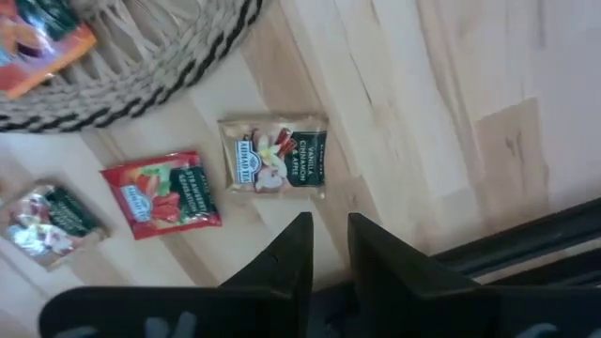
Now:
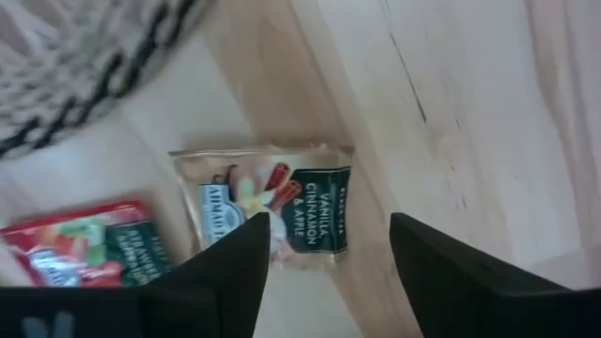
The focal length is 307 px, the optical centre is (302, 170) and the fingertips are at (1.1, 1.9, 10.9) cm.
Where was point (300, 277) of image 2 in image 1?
[294, 203]
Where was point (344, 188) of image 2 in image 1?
[323, 144]
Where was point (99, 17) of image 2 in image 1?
[184, 41]
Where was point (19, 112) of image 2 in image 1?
[128, 95]
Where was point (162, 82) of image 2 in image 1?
[215, 78]
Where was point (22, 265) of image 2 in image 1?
[114, 195]
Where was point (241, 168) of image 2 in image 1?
[261, 131]
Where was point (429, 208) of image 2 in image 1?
[375, 158]
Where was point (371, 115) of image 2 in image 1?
[339, 99]
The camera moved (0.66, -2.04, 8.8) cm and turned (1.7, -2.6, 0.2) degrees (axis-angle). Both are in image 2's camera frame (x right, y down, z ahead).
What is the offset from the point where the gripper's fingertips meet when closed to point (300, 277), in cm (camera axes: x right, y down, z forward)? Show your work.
In image 1: (294, 203)
Lens distortion: small
Without the rotation = (294, 203) rotated by (-1.7, 2.6, -0.2) degrees = (308, 212)
Disparity in y = 212 - 277 = -65 px
Pixels from centre = 212 - 170 = 42 px
Depth = (focal length × move down - pixels from centre × move ahead) / disparity = (307 × (-2.04) - 42 × 8.8) / (-65) = (-626.28 - 369.6) / (-65) = -995.88 / (-65) = 15.3 cm
Right of the camera = (x - centre x) × depth / focal length = (300 - 302) × 15.3 / 307 = -0.1 cm
Down from the camera = (y - centre y) × depth / focal length = (277 - 170) × 15.3 / 307 = 5.3 cm
From the fingertips = (right, down, depth) - fingertips = (-0.1, 5.3, 15.3) - (1.1, 1.9, 10.9) = (-1.2, 3.4, 4.4) cm
Would the fingertips close on that exact spot? no
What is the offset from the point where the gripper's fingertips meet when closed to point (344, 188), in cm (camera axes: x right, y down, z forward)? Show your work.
In image 1: (323, 144)
Lens distortion: small
Without the rotation = (323, 144) rotated by (-1.7, 2.6, -0.2) degrees = (337, 153)
Disparity in y = 153 - 188 = -35 px
Pixels from centre = 153 - 170 = -17 px
Depth = (focal length × move down - pixels from centre × move ahead) / disparity = (307 × (-2.04) - (-17) × 8.8) / (-35) = (-626.28 - (-149.6)) / (-35) = -476.68 / (-35) = 13.6 cm
Right of the camera = (x - centre x) × depth / focal length = (344 - 302) × 13.6 / 307 = 1.9 cm
Down from the camera = (y - centre y) × depth / focal length = (188 - 170) × 13.6 / 307 = 0.8 cm
From the fingertips = (right, down, depth) - fingertips = (1.9, 0.8, 13.6) - (1.1, 1.9, 10.9) = (0.8, -1.1, 2.7) cm
Would the fingertips close on that exact spot? no
